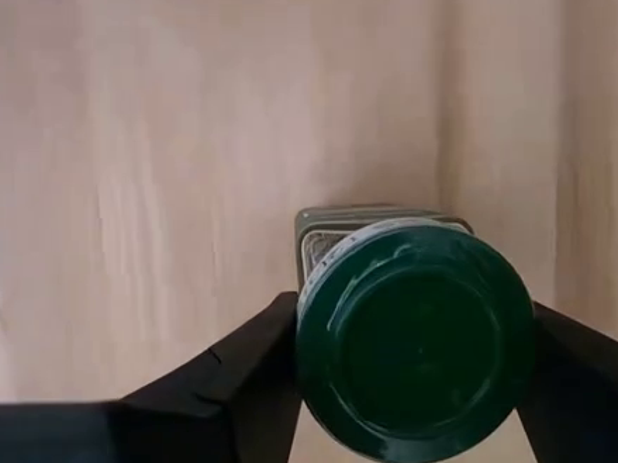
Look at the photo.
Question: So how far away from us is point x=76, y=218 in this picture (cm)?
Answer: 19.5cm

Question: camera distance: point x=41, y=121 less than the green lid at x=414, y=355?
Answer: Nope

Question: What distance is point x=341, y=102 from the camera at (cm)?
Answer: 17.5cm

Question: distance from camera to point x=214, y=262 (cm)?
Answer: 18.9cm

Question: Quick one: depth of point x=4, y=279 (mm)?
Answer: 202mm

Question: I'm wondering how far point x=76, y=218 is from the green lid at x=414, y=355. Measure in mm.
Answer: 164mm

